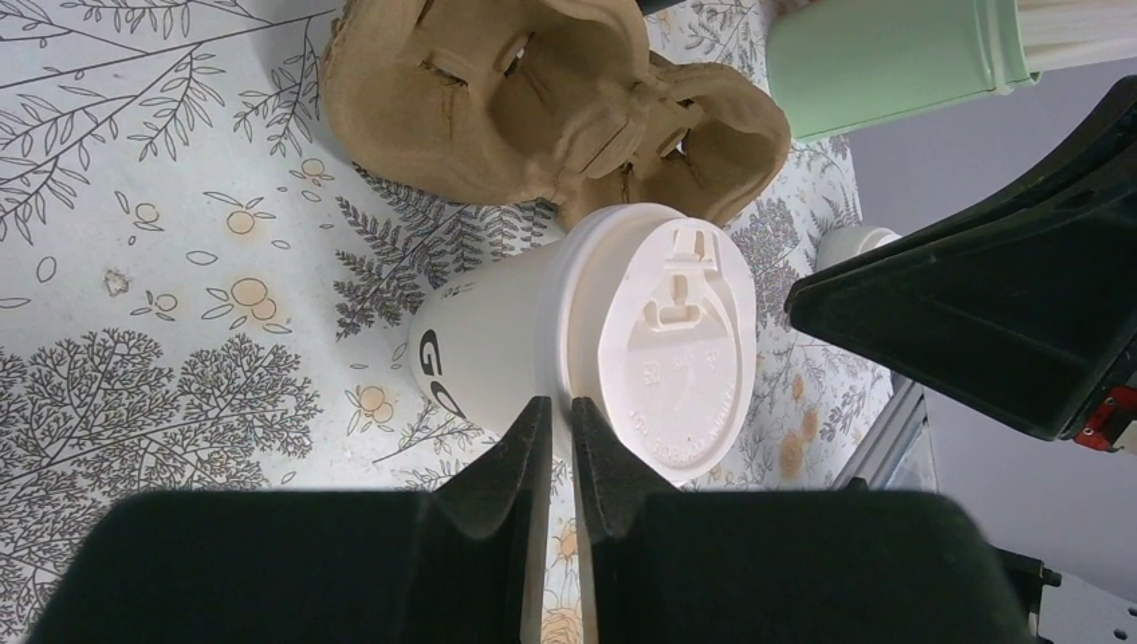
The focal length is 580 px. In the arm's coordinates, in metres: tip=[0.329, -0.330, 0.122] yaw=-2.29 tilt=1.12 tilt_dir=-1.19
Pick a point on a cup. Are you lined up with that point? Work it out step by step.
Cup: pixel (605, 318)
Going straight down, the gripper lands at: (562, 400)
Gap right in the picture ~ 0.006 m
Gap up in the picture ~ 0.021 m
Picture right, in the arm's axes = (cos(yaw), sin(yaw)) = (cos(-2.29), sin(-2.29)) = (-0.659, -0.752)
Picture up, in the arm's axes = (-sin(yaw), cos(yaw)) = (0.752, -0.659)
Move = gap right * picture right + gap up * picture up = 0.006 * (-0.659, -0.752) + 0.021 * (0.752, -0.659) = (0.012, -0.018) m
Target = tip + move = (0.329, -0.330) + (0.012, -0.018) = (0.341, -0.348) m
Length of the move = sqrt(0.012**2 + (-0.018)**2) = 0.022 m
Lined up (within 0.02 m)? 0.022 >= 0.02, so no
